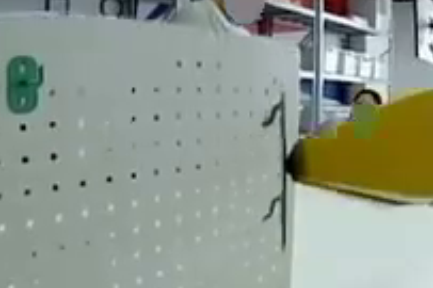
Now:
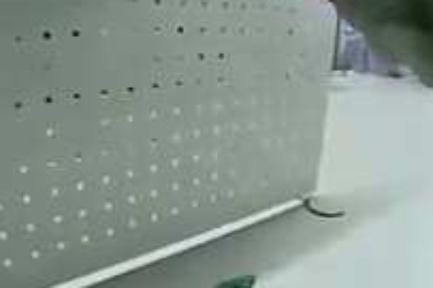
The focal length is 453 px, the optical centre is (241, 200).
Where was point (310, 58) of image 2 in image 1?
[276, 173]
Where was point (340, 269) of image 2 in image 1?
out of view
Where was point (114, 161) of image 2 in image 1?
out of view
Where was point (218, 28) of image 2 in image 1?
[177, 157]
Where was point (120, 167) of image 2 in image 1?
out of view
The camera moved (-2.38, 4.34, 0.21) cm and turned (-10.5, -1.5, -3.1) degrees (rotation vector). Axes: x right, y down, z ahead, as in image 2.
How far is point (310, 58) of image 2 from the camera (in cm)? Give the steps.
In image 1: (276, 173)
Lens distortion: too large to triangulate
Depth ≈ 52.7 cm
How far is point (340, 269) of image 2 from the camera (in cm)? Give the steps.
In image 1: out of view, so can't triangulate
Depth ≈ 46.4 cm
